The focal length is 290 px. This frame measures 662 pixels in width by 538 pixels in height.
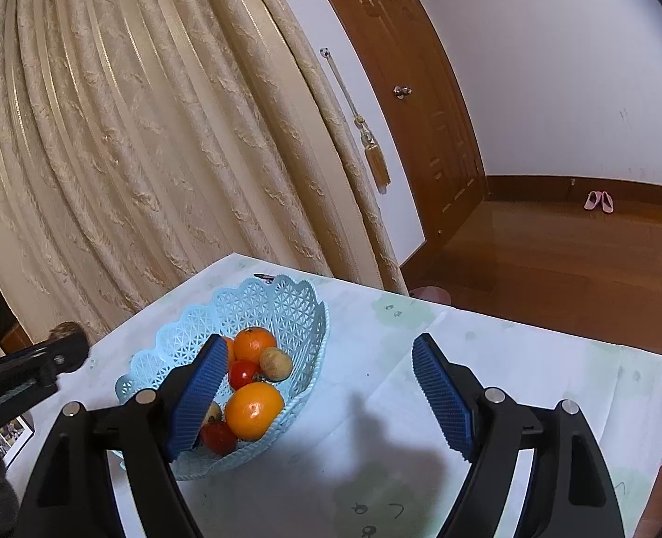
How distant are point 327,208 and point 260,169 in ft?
0.797

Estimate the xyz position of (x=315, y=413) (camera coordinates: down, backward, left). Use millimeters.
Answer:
(99, -179, 10)

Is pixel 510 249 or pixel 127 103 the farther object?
pixel 510 249

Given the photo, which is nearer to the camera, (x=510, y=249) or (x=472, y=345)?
(x=472, y=345)

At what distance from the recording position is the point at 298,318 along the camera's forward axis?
0.242m

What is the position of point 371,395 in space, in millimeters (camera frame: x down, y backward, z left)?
(83, -176, -27)

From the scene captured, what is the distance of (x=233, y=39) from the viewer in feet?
2.155

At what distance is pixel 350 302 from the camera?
277mm

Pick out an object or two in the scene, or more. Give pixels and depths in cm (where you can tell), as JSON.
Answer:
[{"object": "wooden floor", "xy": [601, 256]}, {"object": "basket", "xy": [274, 298], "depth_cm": 26.5}]

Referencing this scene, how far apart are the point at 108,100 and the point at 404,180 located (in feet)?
4.166

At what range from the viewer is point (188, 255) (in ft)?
2.232

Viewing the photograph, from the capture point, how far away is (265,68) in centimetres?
69.9

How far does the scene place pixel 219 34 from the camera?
62.2 centimetres

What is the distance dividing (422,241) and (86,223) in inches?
57.61

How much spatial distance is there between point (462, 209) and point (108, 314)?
6.405ft

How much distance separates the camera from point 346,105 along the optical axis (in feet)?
3.479

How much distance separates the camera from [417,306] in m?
0.234

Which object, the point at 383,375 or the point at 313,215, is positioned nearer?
the point at 383,375
